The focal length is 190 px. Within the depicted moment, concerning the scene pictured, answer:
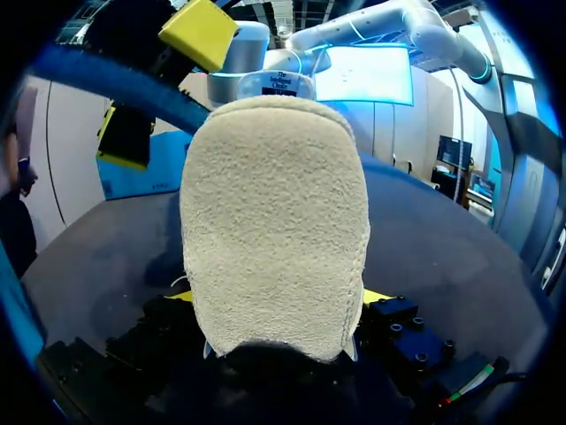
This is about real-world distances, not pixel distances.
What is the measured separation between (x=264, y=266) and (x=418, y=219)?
283 mm

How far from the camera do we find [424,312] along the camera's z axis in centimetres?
10.1

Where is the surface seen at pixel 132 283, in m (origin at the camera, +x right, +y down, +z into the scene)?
(-0.150, 0.067, 0.135)

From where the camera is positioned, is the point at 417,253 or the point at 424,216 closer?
the point at 417,253

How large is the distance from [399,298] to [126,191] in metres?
0.57

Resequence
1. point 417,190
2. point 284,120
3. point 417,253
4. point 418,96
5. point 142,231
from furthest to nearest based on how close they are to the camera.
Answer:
point 418,96
point 417,190
point 142,231
point 417,253
point 284,120

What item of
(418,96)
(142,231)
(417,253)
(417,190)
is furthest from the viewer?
(418,96)

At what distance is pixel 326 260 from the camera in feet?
0.15

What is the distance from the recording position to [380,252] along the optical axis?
17.3 centimetres

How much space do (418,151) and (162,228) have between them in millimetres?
2642

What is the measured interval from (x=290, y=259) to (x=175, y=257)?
179 mm

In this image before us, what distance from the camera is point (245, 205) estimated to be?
4.6cm

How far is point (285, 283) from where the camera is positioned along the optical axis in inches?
1.85

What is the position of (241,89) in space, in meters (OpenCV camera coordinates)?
(-0.037, -0.120, 0.144)

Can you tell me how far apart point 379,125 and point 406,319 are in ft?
7.68

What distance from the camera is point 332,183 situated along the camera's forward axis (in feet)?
0.15

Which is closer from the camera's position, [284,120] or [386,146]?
[284,120]

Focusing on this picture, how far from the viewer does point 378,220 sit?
0.775 ft

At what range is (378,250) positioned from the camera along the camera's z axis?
6.99 inches

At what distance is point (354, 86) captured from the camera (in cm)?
141.0

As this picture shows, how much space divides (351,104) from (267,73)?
2.19 m

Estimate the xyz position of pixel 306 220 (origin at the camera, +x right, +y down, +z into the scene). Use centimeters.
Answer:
(0.6, 0.1, 4.6)

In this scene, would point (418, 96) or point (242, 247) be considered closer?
point (242, 247)
